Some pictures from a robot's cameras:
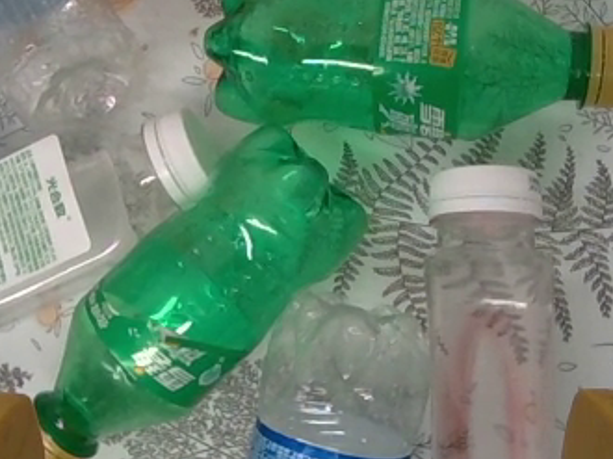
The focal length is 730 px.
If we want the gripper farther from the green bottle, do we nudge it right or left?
left
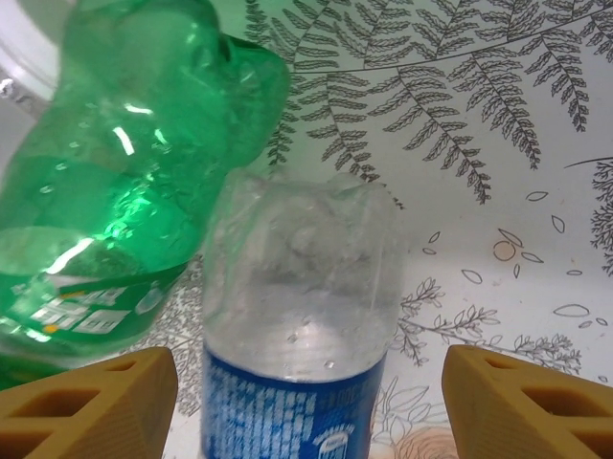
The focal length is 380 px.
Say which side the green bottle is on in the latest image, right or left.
left
